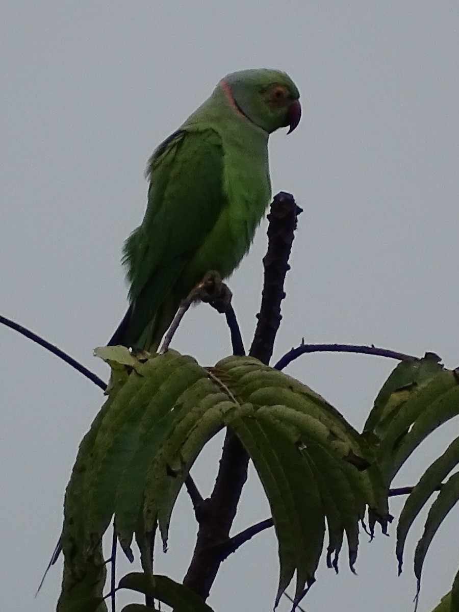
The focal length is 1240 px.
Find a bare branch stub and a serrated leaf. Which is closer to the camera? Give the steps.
Bare branch stub: at (232, 446), depth ~ 85.0 cm
Serrated leaf: at (285, 496), depth ~ 72.0 cm
Comparison: 72.0 < 85.0
Closer: serrated leaf
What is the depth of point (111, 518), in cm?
70.4
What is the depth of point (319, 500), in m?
0.723
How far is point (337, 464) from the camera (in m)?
0.724
